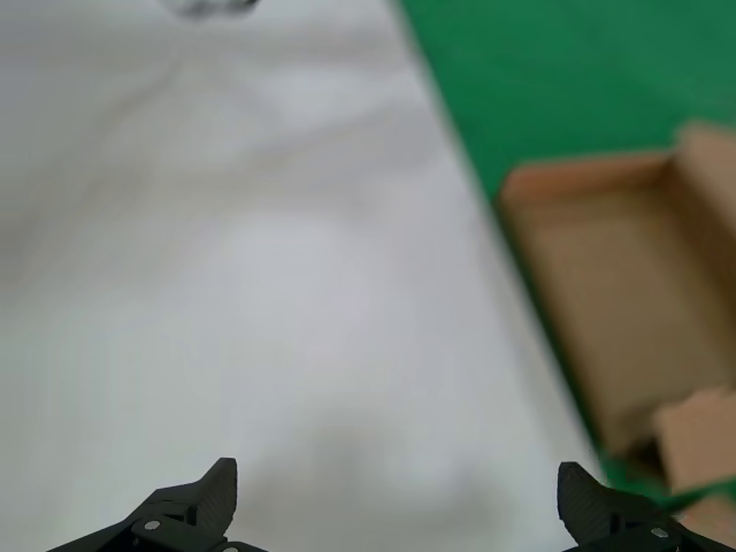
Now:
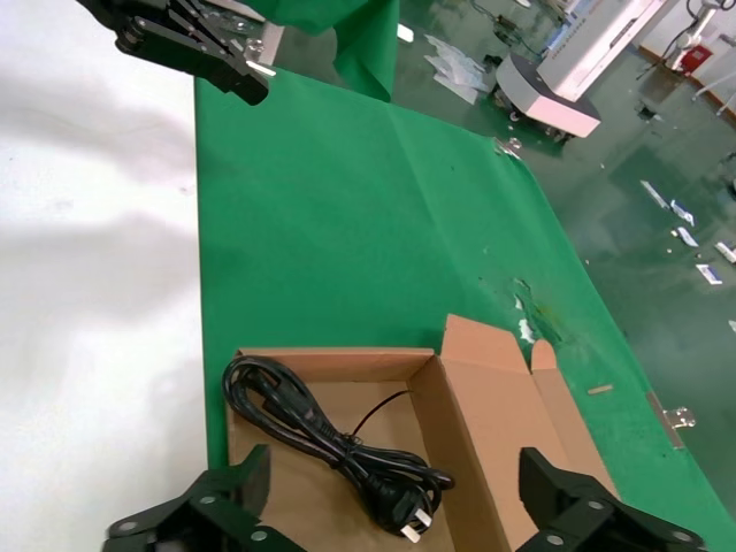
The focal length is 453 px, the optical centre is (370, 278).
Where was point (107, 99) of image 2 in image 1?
[336, 25]
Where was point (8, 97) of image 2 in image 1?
[278, 42]
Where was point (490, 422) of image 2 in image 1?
out of view
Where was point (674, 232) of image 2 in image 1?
out of view
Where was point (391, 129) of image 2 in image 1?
out of view
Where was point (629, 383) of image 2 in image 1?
out of view
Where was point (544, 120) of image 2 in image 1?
out of view
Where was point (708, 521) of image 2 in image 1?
out of view
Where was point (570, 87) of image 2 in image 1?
out of view
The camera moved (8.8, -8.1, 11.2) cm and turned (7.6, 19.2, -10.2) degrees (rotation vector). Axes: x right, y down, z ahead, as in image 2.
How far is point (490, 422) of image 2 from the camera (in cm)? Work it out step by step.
In image 1: out of view, so can't triangulate
Estimated depth ≈ 39.7 cm
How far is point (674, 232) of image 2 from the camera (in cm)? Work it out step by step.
In image 1: out of view, so can't triangulate
Estimated depth ≈ 313.6 cm
